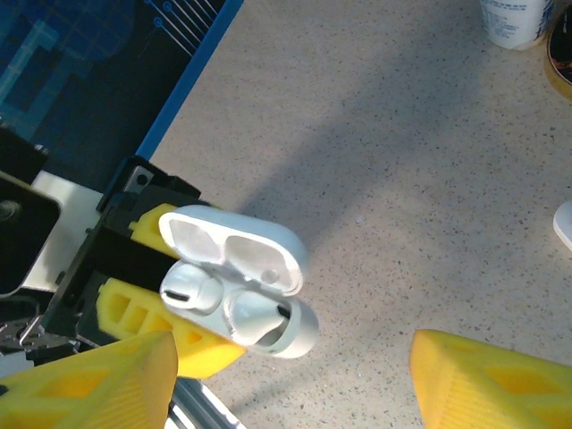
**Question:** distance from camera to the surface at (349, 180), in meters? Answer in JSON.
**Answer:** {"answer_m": 0.453}

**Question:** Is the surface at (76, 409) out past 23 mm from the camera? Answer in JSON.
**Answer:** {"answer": true}

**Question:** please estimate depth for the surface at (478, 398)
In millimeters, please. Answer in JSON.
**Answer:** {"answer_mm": 61}

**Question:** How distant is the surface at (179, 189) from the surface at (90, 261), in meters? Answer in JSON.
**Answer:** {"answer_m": 0.058}

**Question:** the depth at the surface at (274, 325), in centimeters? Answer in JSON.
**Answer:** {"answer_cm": 11.4}

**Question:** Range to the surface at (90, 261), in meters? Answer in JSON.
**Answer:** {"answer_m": 0.153}

